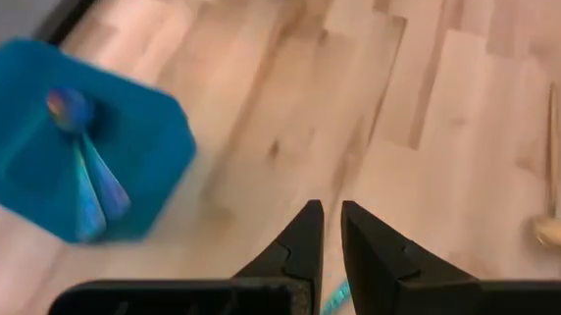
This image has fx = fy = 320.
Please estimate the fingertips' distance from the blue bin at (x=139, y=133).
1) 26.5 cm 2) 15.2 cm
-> 1
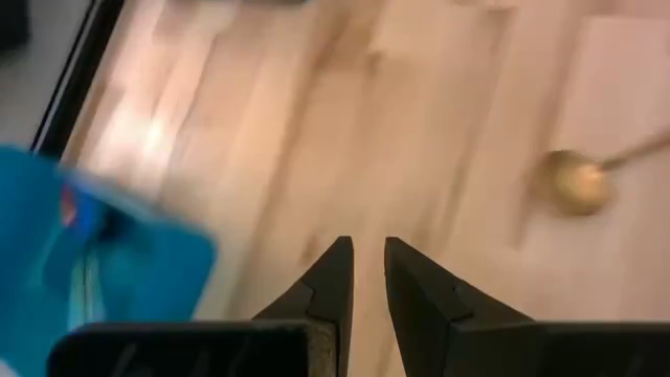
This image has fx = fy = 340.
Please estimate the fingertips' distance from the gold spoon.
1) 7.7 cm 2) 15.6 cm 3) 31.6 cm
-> 2
